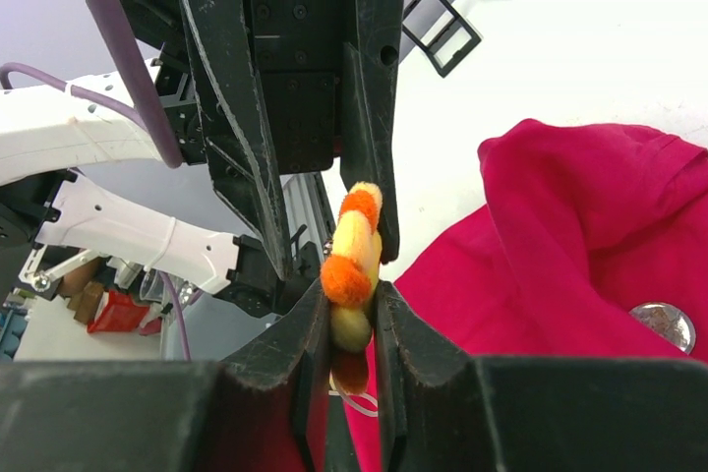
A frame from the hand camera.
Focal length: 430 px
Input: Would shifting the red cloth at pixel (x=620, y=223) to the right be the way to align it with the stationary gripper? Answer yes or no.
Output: no
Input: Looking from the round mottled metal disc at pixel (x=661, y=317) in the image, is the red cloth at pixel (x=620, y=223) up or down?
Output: up
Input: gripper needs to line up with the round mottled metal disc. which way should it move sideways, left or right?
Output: right
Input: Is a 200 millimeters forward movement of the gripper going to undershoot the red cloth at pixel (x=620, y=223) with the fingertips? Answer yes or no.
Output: no
